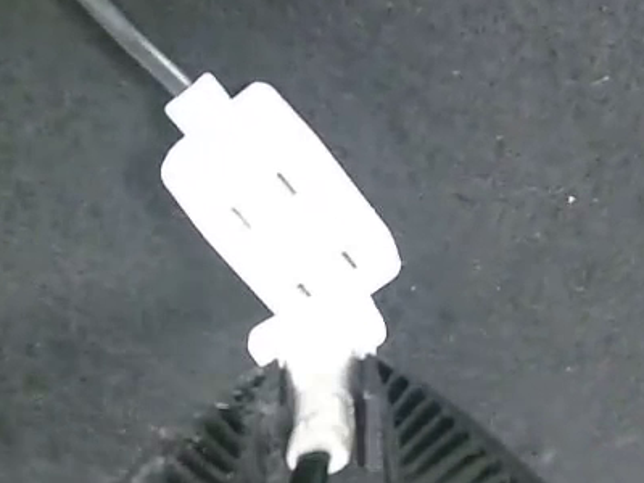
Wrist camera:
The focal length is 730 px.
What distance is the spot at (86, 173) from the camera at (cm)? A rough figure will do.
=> Looks like 16 centimeters.
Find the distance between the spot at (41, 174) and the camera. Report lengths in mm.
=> About 162 millimeters.
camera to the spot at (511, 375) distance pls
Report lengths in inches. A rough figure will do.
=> Close to 8 inches.
